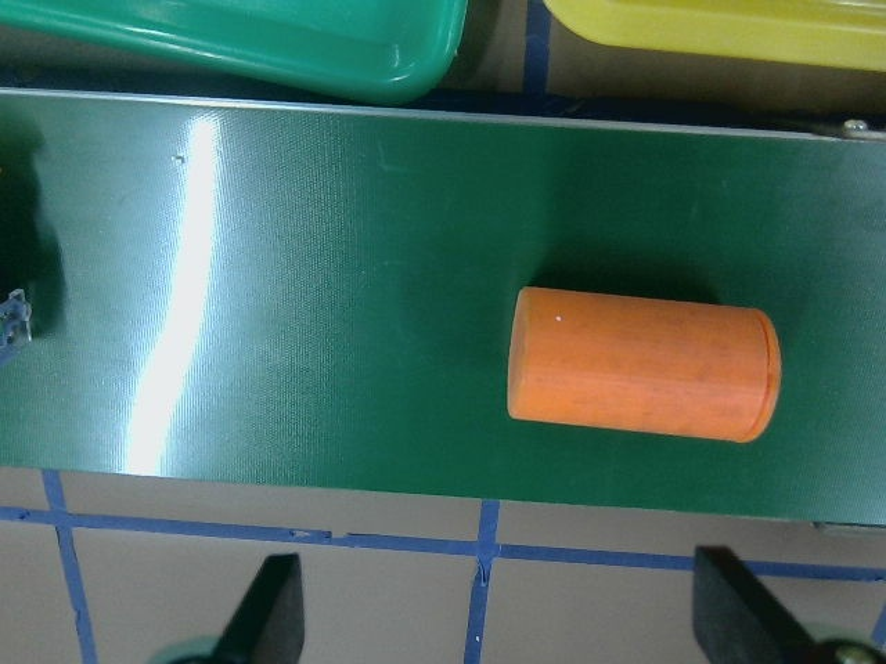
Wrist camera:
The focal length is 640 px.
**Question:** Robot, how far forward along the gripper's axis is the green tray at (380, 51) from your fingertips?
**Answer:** About 0.116 m along the axis.

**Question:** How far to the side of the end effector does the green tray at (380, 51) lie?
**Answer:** 0.039 m to the left, roughly.

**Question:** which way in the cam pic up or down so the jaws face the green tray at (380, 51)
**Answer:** Direction: up.

